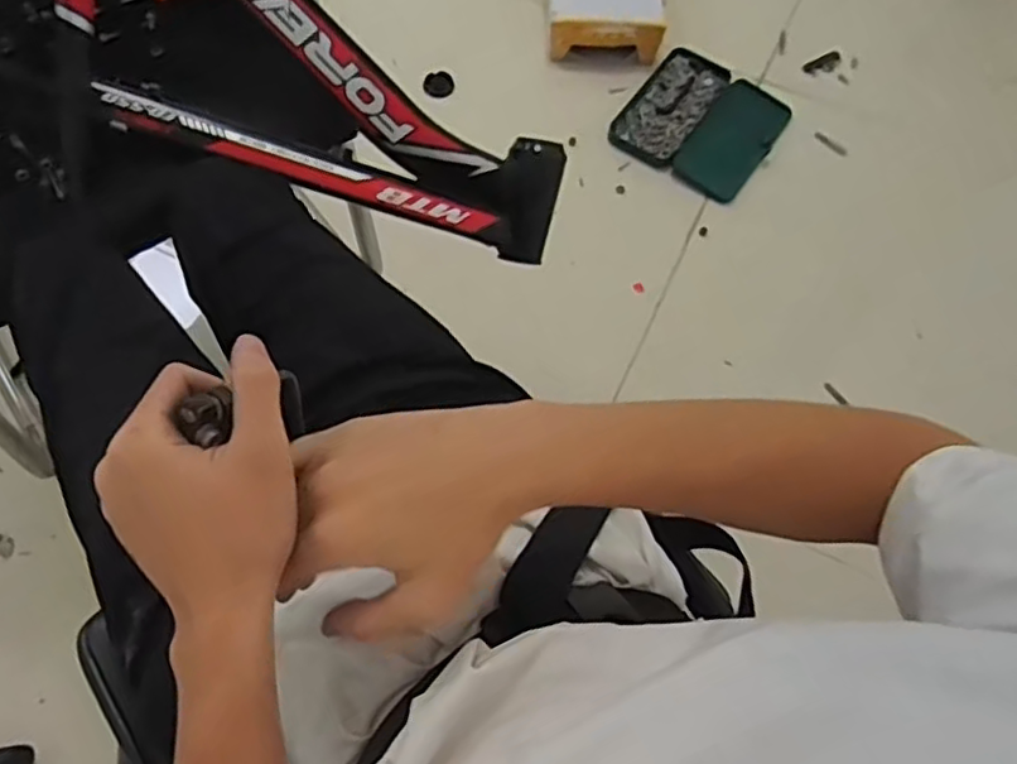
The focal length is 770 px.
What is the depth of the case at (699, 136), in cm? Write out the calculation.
Endpoints: (637, 89), (765, 159)
Real span ≈ 25.3 cm
Span in pixels = sqrt((765 - 637)^2 + (159 - 89)^2) = 146 px
Depth = focal length * real span / span in pixels = 770 * 25.3 / 146 = 133.4 cm
